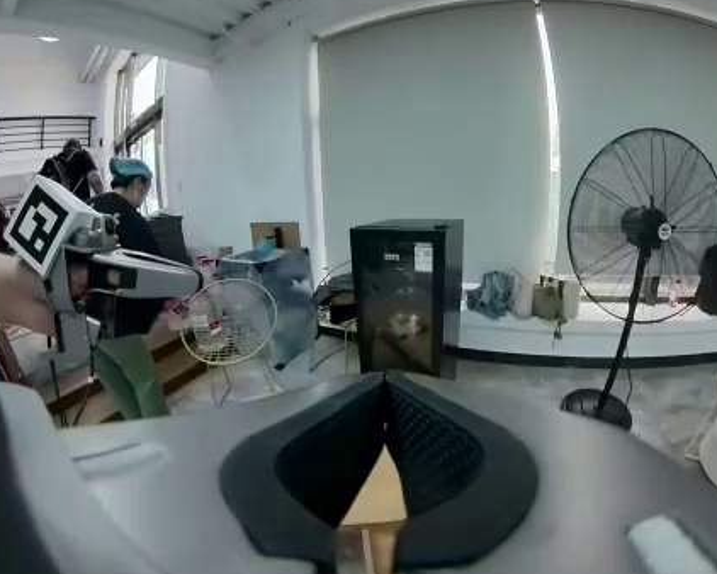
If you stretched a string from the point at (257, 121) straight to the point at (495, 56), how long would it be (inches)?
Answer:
73.1 inches
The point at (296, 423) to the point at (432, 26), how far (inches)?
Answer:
83.0 inches
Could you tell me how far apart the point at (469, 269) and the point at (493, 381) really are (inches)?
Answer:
29.9 inches
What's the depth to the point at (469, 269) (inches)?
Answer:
66.3 inches
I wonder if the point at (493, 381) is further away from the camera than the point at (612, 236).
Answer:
yes
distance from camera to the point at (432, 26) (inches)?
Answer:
44.9 inches
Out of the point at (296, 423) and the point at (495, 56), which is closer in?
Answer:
the point at (296, 423)
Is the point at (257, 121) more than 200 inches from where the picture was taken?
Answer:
no
